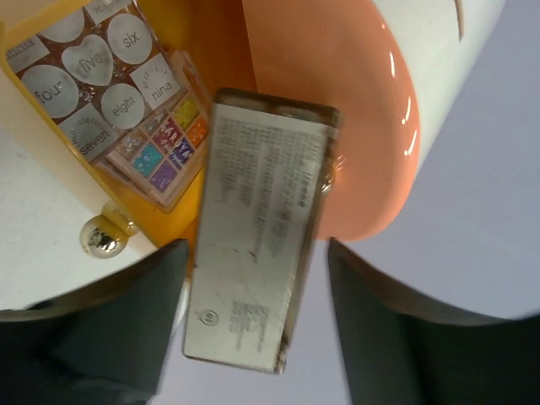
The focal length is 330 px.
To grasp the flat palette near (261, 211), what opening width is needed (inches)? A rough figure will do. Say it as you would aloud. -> Two inches
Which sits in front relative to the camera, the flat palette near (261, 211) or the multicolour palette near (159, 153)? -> The flat palette
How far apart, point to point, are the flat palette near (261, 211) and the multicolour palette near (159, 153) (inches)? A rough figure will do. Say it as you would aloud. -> Four inches
